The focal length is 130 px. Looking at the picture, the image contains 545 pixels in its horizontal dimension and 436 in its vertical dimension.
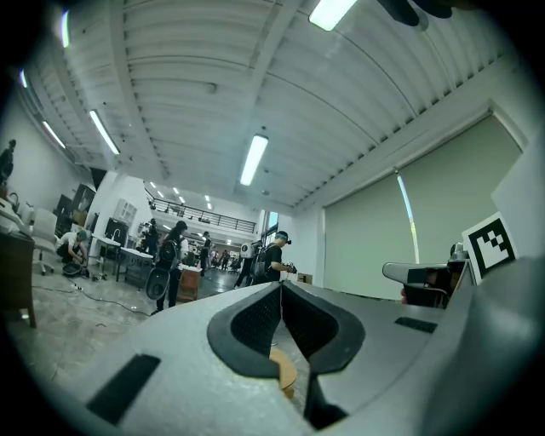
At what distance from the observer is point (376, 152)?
1.56m

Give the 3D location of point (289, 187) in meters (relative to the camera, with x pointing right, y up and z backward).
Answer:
(0.284, 0.717, -2.953)

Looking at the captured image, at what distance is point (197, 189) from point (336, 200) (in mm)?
3355

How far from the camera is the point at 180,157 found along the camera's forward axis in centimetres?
214.6

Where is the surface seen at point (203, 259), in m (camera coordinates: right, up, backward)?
(-2.329, -1.308, -3.704)

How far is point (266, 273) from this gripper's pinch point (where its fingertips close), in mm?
1815

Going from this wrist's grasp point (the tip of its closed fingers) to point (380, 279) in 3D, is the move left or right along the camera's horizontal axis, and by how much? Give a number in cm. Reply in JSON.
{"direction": "right", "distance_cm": 146.0}

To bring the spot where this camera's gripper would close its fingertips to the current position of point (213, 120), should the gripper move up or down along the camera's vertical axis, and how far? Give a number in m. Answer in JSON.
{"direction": "up", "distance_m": 1.442}

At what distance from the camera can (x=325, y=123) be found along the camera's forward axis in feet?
4.64

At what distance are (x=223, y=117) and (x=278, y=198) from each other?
2.39 metres

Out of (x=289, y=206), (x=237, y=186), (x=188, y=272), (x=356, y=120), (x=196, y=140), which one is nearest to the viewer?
(x=356, y=120)

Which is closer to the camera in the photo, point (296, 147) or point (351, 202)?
point (296, 147)

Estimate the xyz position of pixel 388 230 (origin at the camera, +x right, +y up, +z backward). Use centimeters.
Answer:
(161.6, -17.3, -152.2)

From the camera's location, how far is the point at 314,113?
4.294 ft

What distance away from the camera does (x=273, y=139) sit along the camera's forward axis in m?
1.76

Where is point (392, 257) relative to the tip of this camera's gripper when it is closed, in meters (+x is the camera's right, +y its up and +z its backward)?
(1.572, -0.486, -1.274)

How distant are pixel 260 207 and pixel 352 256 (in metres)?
2.52

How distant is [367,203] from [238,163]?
243.9 centimetres

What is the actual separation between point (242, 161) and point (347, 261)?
8.651 feet

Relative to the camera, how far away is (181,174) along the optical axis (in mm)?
2721

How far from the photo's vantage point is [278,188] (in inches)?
119.55

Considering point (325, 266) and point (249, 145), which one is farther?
point (325, 266)

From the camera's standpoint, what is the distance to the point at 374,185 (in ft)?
6.11

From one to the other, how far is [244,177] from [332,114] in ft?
5.41

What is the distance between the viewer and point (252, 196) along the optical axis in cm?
346.5

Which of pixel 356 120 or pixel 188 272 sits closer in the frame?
pixel 356 120

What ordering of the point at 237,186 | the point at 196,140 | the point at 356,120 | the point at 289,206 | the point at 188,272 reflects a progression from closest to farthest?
1. the point at 356,120
2. the point at 196,140
3. the point at 188,272
4. the point at 237,186
5. the point at 289,206
